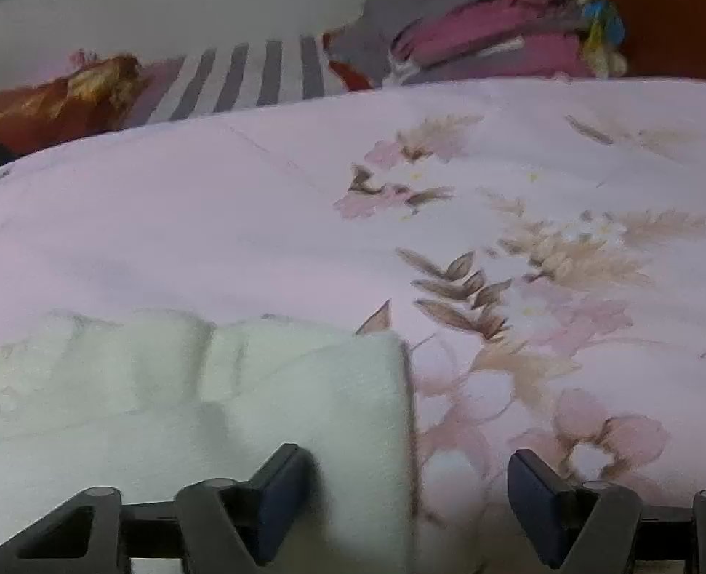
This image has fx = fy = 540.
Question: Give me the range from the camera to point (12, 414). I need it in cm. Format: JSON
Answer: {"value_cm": 17.2}

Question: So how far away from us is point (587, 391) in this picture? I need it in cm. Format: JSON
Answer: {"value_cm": 16.4}

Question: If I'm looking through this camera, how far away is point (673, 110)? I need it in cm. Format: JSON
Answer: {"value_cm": 34.4}

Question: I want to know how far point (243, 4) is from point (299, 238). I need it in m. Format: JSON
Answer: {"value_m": 1.583}

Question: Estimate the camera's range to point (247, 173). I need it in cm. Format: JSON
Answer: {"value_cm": 29.0}

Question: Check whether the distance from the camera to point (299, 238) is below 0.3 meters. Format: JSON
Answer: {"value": true}

